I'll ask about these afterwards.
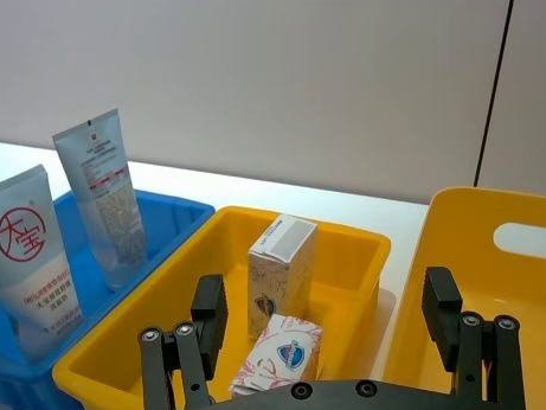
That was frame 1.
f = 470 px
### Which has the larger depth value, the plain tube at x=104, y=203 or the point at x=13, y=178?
the plain tube at x=104, y=203

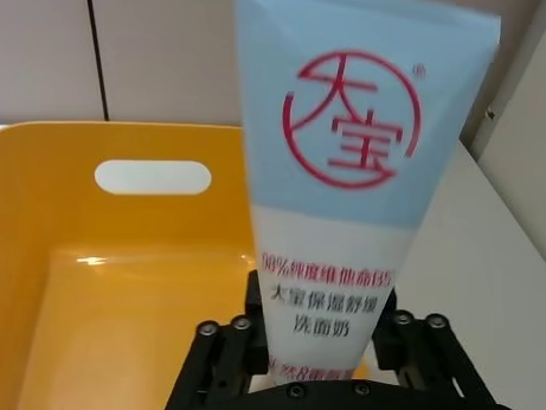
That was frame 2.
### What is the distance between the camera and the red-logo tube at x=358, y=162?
9.5 cm

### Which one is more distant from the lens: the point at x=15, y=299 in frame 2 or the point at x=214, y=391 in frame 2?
the point at x=15, y=299 in frame 2

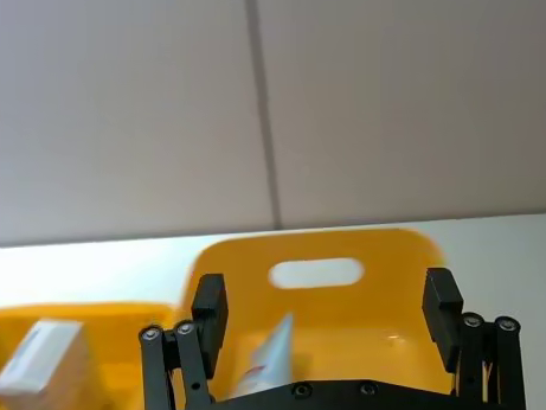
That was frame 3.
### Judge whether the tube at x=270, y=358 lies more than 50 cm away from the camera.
no

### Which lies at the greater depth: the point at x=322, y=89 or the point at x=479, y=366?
the point at x=322, y=89

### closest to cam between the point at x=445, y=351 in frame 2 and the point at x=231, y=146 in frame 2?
the point at x=445, y=351 in frame 2

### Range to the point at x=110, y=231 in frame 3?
60.2 cm

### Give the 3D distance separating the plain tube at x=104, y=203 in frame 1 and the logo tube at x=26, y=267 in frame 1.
8.7 cm

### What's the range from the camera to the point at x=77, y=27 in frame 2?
42.7 cm

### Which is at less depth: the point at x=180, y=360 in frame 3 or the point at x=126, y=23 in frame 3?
the point at x=180, y=360 in frame 3

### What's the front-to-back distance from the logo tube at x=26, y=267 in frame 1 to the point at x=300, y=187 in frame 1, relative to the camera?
32.2 cm

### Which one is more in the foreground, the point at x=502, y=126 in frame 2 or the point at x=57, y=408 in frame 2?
the point at x=57, y=408 in frame 2

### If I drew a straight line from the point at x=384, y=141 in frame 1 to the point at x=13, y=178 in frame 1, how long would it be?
41.0 cm

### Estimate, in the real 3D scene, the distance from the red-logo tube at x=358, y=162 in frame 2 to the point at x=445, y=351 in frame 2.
7.9 cm

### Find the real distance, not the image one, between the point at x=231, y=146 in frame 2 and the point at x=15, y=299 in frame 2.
16.9 cm

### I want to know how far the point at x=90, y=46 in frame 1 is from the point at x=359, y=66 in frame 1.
38.0 cm

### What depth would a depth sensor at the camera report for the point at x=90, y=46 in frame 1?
67.3 cm

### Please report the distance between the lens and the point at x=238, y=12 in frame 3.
44.0 cm

